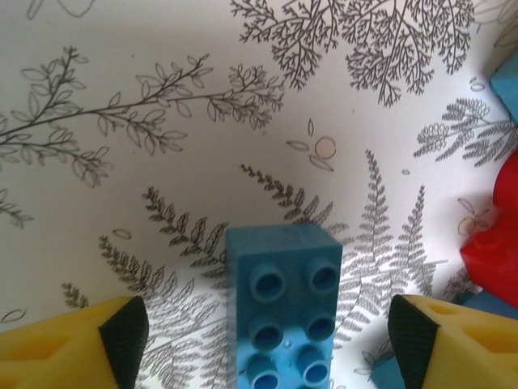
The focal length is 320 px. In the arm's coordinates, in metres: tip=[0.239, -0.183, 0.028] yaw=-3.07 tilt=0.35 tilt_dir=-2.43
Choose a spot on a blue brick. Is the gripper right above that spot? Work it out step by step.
Blue brick: pixel (283, 292)
Spot straight below the gripper: (267, 310)
Gap right in the image ≈ 0.004 m
Gap up in the image ≈ 0.009 m
Image right, in the arm's axes = (cos(yaw), sin(yaw)) = (cos(-3.07), sin(-3.07)) = (-0.997, -0.072)
Image up, in the arm's axes = (-sin(yaw), cos(yaw)) = (0.072, -0.997)
Move = gap right × image right + gap up × image up = 0.004 × (-0.997, -0.072) + 0.009 × (0.072, -0.997) = (-0.003, -0.009) m
New position = tip + move = (0.239, -0.183) + (-0.003, -0.009) = (0.236, -0.192) m
Length of the move = √((-0.003)² + (-0.009)²) = 0.009 m
Lined up (within 0.02 m)? 0.009 < 0.02, so yes
